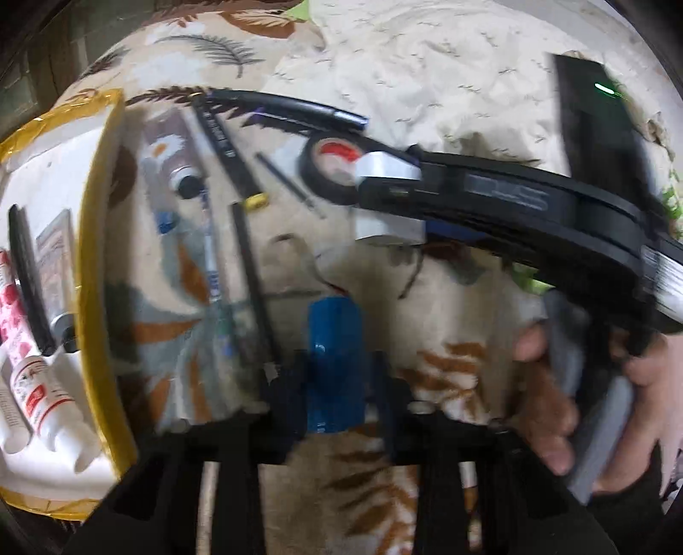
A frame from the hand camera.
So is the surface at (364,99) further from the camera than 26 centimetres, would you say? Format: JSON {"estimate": false}
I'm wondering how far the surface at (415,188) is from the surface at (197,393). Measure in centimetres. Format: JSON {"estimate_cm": 14.8}
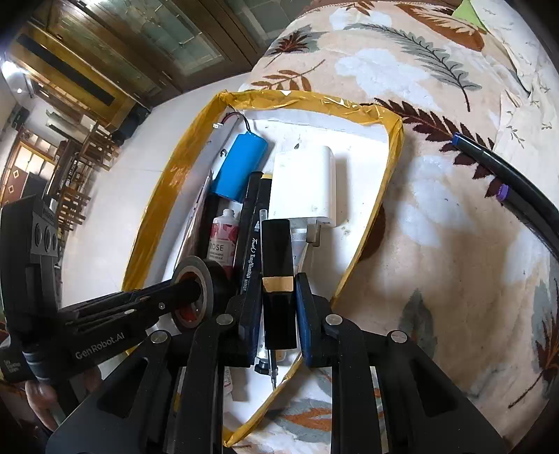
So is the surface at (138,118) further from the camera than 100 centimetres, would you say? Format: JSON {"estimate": true}
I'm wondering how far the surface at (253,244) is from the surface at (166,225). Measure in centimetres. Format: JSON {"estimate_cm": 11.6}
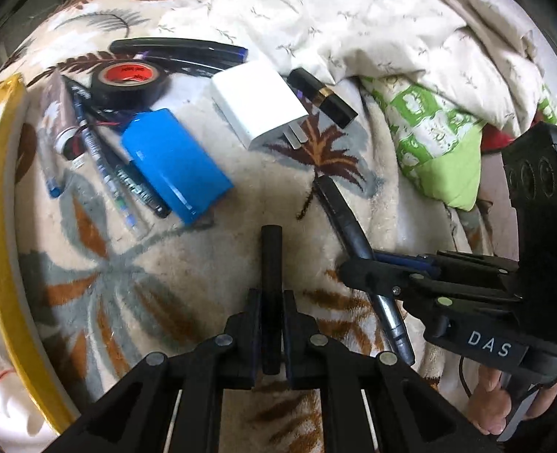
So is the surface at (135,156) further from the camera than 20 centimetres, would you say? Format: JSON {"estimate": false}
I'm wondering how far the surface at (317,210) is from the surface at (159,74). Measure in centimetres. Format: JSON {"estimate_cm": 15.7}
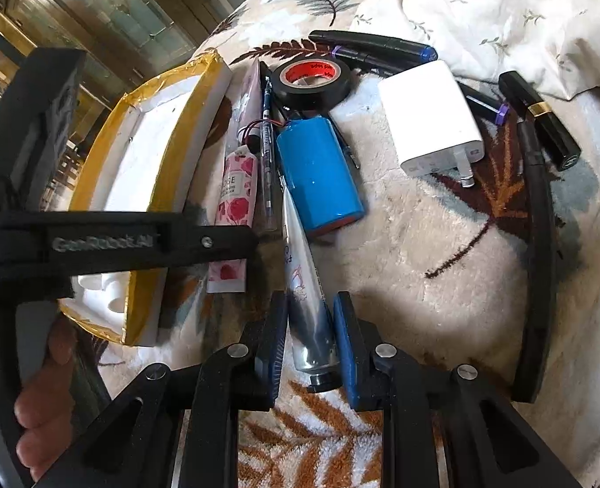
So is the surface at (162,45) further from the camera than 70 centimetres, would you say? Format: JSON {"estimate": true}
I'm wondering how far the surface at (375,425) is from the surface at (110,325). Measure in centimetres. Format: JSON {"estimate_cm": 23.5}
